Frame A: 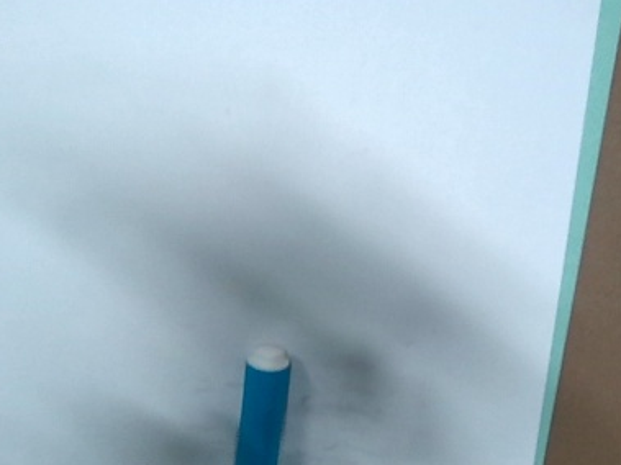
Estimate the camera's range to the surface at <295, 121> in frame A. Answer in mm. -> 225 millimetres
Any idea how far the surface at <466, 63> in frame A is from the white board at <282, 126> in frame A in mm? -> 67 millimetres
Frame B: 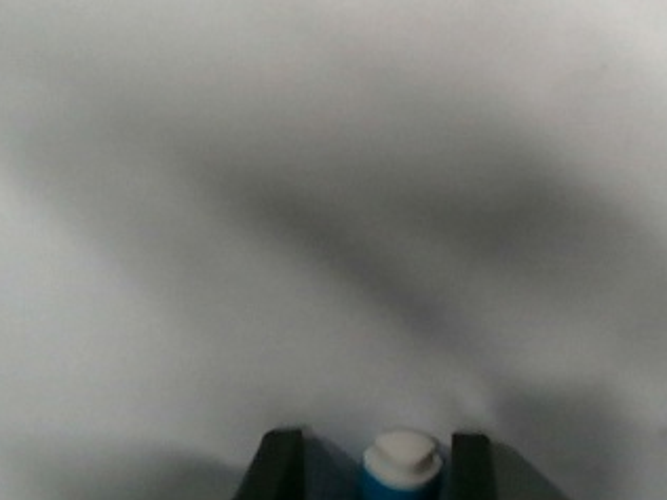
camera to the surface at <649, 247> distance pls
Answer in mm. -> 149 millimetres
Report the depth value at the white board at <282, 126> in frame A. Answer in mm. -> 226 millimetres
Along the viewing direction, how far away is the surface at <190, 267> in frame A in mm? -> 232 millimetres
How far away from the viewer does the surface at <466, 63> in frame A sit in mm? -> 222 millimetres
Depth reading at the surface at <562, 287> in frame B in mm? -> 154 millimetres
